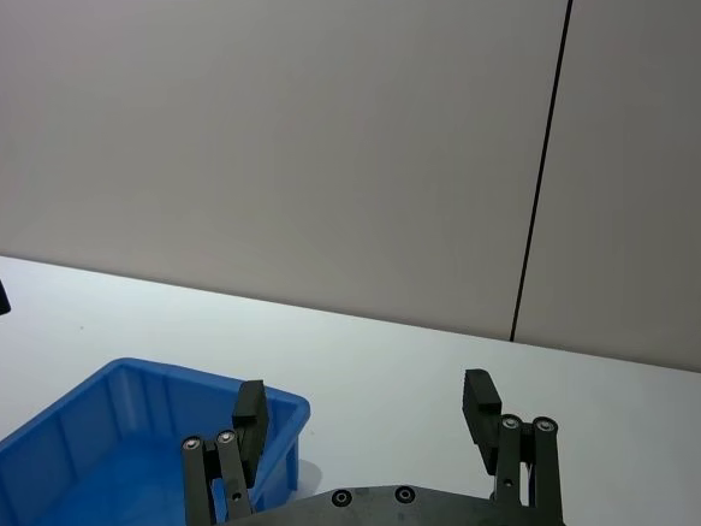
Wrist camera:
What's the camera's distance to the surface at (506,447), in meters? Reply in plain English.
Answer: The depth of the surface at (506,447) is 0.135 meters.
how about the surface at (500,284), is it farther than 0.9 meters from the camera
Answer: no
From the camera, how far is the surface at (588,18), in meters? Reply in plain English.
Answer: The surface at (588,18) appears at a camera distance of 0.423 meters.
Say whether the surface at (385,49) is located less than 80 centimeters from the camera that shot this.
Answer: yes
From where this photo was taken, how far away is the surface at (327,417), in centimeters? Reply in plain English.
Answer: In camera coordinates, the surface at (327,417) has a depth of 43.5 centimeters.
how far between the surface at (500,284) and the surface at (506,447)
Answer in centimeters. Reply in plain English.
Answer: The actual distance between the surface at (500,284) and the surface at (506,447) is close to 42.8 centimeters.
